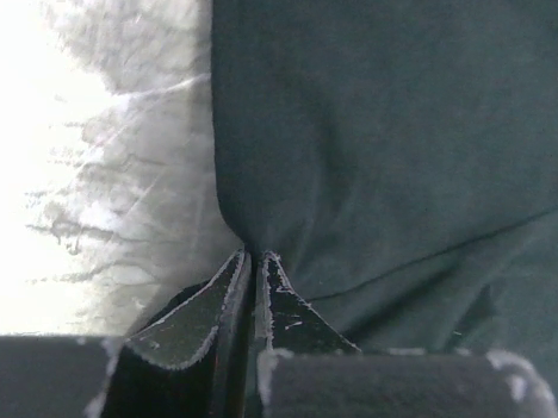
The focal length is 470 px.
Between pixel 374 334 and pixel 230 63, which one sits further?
pixel 374 334

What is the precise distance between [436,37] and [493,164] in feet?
0.225

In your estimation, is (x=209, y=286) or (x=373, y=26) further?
(x=373, y=26)

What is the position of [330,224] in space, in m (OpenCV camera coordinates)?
(0.021, 0.006, 0.193)

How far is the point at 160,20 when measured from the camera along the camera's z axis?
0.463 ft

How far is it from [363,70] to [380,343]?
0.405ft

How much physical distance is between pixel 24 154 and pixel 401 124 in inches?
5.47

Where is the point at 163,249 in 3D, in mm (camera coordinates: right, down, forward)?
(-42, 15, 170)

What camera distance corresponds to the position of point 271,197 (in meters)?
0.177

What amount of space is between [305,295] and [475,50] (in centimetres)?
12.4

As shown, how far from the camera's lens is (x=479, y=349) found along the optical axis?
0.826 feet

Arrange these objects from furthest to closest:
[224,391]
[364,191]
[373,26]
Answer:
[364,191], [373,26], [224,391]

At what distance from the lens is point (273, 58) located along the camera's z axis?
0.529 feet

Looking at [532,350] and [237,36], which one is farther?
[532,350]

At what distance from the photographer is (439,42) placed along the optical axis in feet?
0.604

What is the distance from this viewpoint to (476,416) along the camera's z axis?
1.22 inches

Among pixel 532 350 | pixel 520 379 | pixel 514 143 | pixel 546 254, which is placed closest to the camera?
pixel 520 379

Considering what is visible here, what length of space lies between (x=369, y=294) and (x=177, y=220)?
96mm

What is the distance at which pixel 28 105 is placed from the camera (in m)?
0.136

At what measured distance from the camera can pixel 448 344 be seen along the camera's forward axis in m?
0.238

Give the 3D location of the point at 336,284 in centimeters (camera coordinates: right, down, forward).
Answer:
(2.5, 3.2, 20.2)

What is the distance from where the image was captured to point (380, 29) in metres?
0.173
